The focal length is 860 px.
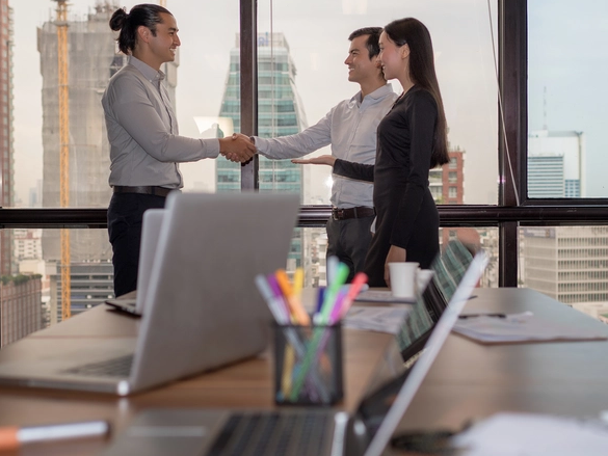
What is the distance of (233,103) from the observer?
12.5 ft

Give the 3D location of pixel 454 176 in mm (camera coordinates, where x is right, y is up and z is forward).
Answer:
(672, 232, 3814)

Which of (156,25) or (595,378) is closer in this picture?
(595,378)

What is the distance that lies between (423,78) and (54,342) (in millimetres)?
1894

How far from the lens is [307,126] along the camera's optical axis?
3822 mm

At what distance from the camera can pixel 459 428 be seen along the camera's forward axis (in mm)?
853

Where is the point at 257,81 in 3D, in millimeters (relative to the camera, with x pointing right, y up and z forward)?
(-206, 647, 3817)

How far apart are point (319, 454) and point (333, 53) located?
10.5 feet

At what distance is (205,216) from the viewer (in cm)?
99

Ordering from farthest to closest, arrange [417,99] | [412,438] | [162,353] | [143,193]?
[143,193]
[417,99]
[162,353]
[412,438]

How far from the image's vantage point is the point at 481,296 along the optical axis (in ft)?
6.65

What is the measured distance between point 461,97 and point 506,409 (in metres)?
2.98

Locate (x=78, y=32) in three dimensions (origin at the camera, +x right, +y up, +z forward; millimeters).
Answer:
(-987, 857, 3826)

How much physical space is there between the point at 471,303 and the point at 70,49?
2.60 metres

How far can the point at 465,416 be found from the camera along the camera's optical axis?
0.91 m

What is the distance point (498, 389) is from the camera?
1.04m

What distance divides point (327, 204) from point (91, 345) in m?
2.50

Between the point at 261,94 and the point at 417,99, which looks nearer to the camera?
the point at 417,99

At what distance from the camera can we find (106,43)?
383cm

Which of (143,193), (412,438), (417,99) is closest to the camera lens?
(412,438)

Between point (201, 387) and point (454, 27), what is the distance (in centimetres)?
299

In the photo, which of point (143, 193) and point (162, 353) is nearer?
point (162, 353)

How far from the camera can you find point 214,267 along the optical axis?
1.06 m
